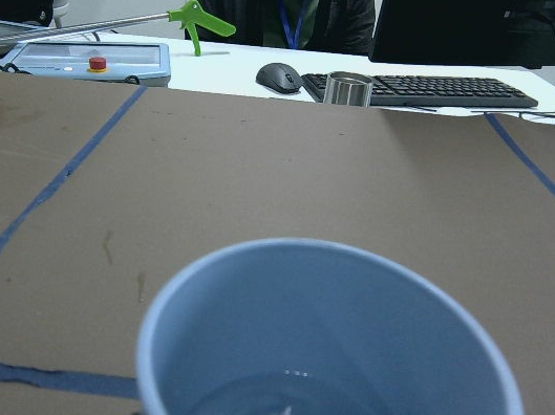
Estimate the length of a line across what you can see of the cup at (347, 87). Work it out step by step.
True size ≈ 5.3 cm
Opposite edges: (326, 86), (370, 90)
Size in pixels = √((370 - 326)² + (90 - 86)²) = 44 px
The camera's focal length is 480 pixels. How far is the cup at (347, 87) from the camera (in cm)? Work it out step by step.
Depth = focal length · true size / size in pixels = 480 · 5.3 / 44 = 57.8 cm
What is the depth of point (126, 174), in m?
0.381
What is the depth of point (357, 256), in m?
0.184
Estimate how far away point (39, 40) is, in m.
0.972
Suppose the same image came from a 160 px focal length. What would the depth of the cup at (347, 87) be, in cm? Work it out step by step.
Depth = focal length · true size / size in pixels = 160 · 5.3 / 44 = 19.3 cm
